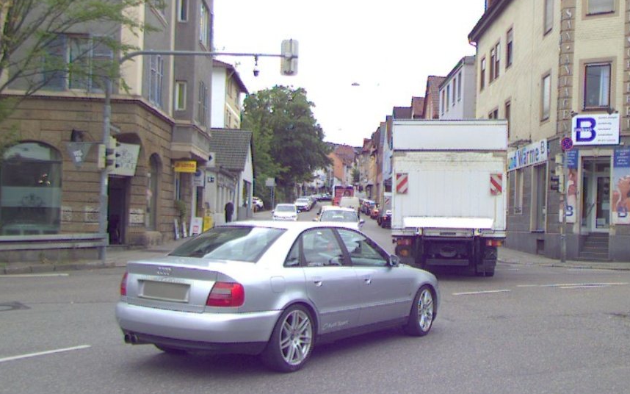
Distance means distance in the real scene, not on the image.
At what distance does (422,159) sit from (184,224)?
18577mm

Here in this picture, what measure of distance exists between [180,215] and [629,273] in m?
19.1

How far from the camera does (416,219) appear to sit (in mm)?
15556

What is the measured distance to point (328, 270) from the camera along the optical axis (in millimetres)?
7210

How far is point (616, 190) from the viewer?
23.8 meters

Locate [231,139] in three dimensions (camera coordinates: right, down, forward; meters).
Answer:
(-5.93, -3.95, 52.81)

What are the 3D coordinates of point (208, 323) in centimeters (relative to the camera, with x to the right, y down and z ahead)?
(-87, 99, 600)

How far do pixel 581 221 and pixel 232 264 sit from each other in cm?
2205

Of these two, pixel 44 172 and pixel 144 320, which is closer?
pixel 144 320

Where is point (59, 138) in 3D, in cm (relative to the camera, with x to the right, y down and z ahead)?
(-787, -173, 2309)

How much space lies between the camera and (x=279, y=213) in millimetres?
46518

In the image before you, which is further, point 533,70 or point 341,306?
point 533,70

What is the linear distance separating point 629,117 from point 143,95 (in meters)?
16.1

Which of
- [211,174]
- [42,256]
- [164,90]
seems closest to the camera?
[42,256]

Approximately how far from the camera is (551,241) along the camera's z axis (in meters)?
24.9

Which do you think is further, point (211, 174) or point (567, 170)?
point (211, 174)

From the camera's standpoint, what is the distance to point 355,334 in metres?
8.53

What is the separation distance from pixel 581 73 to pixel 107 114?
1588 cm

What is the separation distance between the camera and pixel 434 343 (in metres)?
7.91

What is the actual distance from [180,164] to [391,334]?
21316mm

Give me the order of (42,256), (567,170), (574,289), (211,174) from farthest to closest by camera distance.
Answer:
(211,174), (567,170), (42,256), (574,289)

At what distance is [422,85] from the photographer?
197 ft

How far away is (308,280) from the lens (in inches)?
273
